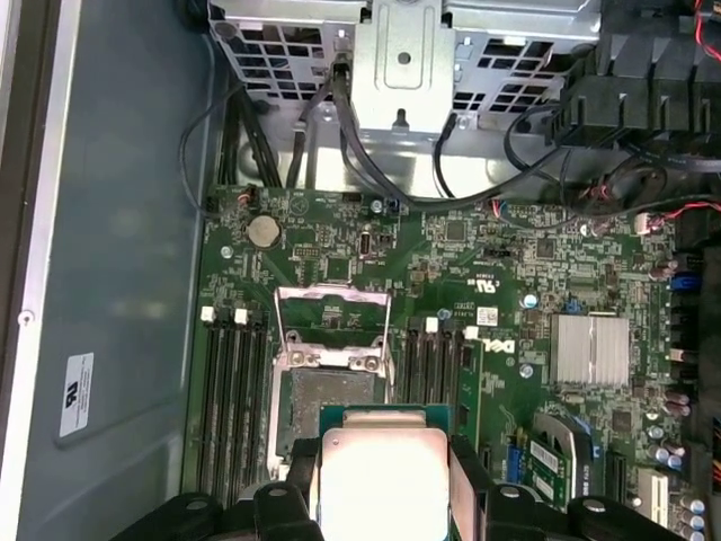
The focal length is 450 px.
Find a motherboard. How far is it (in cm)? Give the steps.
Pixel: (344, 299)
Opposite edges: (193, 342), (670, 368)
Size in the image = sqrt((670 - 193)**2 + (368 - 342)**2) = 478 px
Actual size ~ 30.1 cm
Distance from the camera = focal length * actual size / size in the image = 450 * 30.1 / 478 = 28.3 cm
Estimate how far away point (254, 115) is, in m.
0.30
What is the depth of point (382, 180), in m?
0.25
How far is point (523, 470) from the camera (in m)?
0.26
